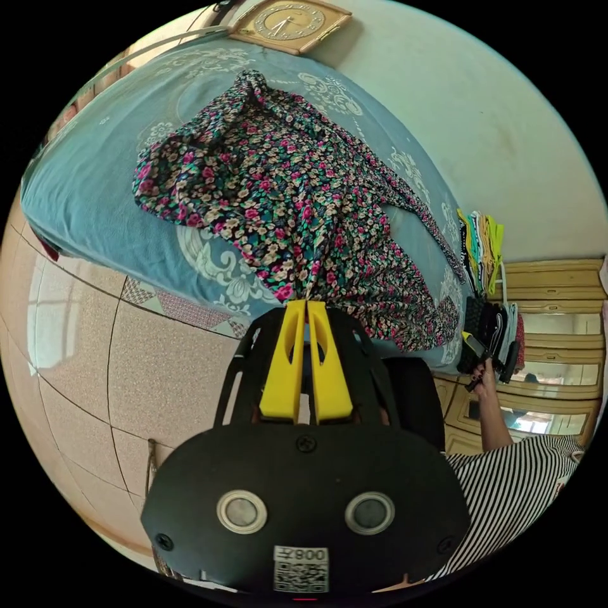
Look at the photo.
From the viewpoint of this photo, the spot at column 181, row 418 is 79 centimetres away.
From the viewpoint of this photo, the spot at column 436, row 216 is 75 centimetres away.
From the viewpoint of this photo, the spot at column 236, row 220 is 23 centimetres away.
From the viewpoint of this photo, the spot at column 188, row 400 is 82 centimetres away.
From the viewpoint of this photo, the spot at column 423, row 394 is 57 centimetres away.
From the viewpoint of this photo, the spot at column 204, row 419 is 86 centimetres away.
